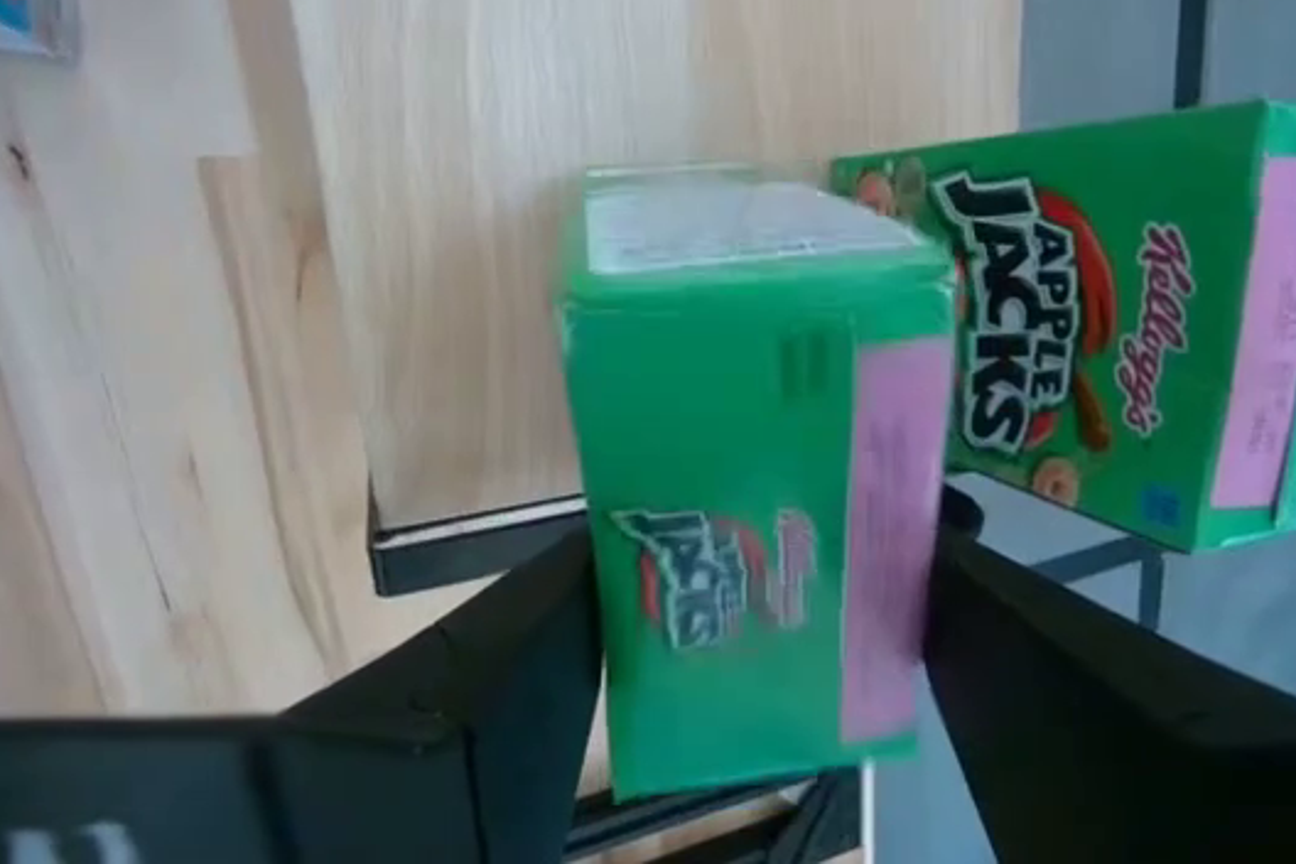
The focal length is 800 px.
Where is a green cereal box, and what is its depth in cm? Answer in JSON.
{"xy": [1189, 241], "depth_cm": 12.5}
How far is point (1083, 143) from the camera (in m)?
0.14
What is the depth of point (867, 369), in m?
0.08
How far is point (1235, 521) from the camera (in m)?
0.13
